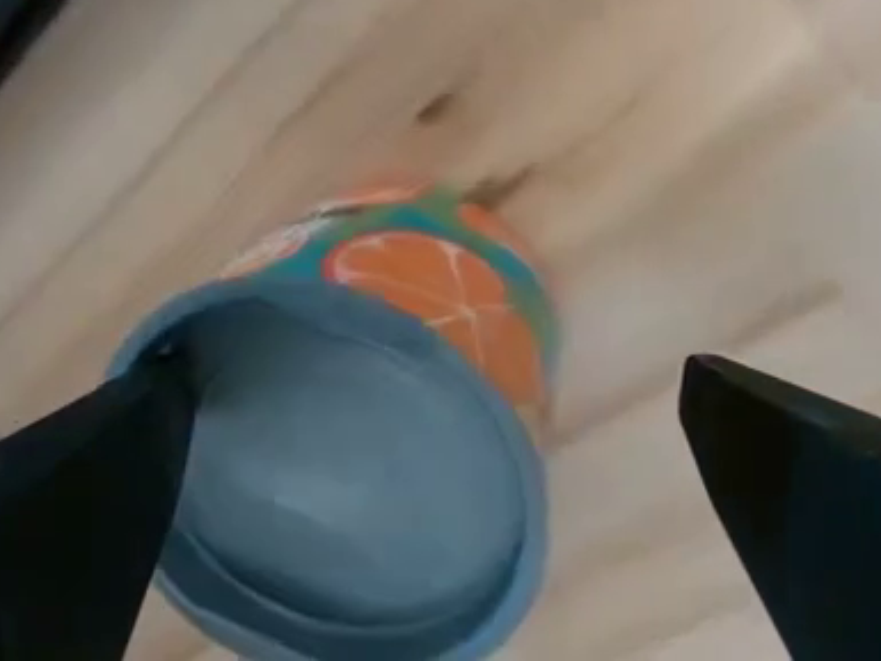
The distance separating the orange-printed can at (342, 467) from the fingertips is 2.1 centimeters.
